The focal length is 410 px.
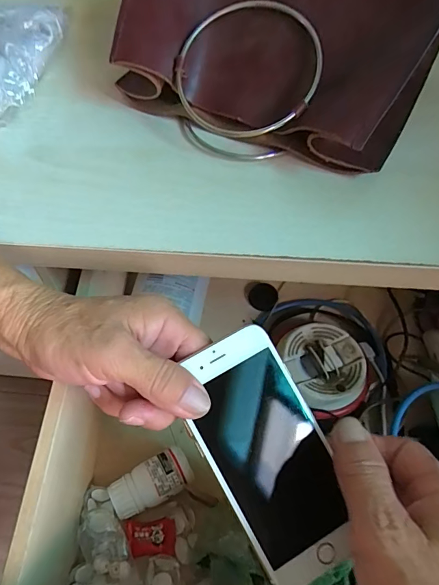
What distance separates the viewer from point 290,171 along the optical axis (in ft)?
0.977

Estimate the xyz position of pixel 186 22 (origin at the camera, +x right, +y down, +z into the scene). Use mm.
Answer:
(-26, -189, 294)

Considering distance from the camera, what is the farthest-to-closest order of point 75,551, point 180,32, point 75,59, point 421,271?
point 75,59 → point 75,551 → point 180,32 → point 421,271

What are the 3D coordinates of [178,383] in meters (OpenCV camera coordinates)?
(-0.023, 0.047, 0.207)

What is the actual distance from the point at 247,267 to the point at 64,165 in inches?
6.16

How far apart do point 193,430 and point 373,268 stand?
147 millimetres

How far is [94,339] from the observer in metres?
0.198

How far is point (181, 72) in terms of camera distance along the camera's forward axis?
298 millimetres

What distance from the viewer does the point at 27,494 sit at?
251 mm

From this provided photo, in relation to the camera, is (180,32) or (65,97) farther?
(65,97)

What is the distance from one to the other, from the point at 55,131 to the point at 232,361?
0.753 feet

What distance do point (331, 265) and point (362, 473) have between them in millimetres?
122

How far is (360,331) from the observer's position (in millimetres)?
473

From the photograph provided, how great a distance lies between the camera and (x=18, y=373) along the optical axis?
502mm

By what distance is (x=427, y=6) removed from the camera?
266 millimetres

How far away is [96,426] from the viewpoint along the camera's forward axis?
1.234ft

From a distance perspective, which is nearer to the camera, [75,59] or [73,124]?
[73,124]

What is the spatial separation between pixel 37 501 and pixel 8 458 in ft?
0.951

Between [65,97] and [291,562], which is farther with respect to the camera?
[65,97]

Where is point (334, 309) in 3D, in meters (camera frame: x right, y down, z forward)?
(0.128, 0.022, 0.488)

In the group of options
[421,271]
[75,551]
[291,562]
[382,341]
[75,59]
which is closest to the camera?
[291,562]

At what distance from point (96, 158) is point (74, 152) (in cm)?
1.9

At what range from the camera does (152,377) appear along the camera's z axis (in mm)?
201
